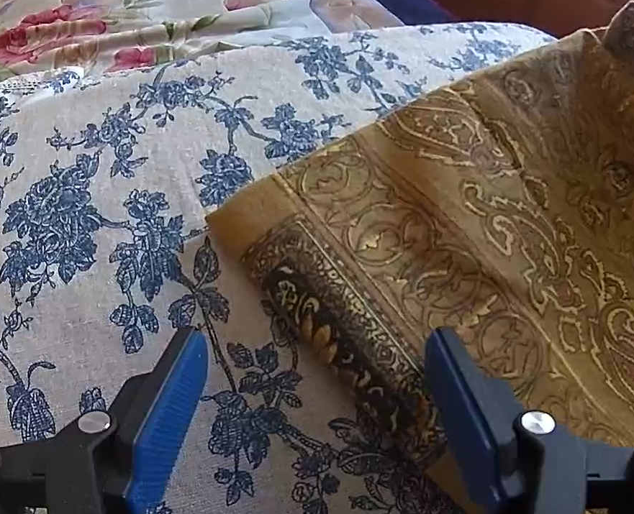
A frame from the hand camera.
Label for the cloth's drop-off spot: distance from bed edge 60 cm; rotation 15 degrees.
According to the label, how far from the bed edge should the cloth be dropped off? It should be dropped off 60 cm from the bed edge.
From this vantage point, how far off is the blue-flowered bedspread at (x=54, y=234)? 16.1 cm
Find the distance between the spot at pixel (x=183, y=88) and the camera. 22.0 cm
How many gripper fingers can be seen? Two gripper fingers can be seen.
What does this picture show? A gripper with two blue-padded fingers is over a white fabric with blue flowers, with a golden-brown patterned cloth lying on it and a pink-flowered fabric behind.
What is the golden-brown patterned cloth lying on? The blue-flowered white fabric
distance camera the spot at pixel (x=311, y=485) 12.2 cm
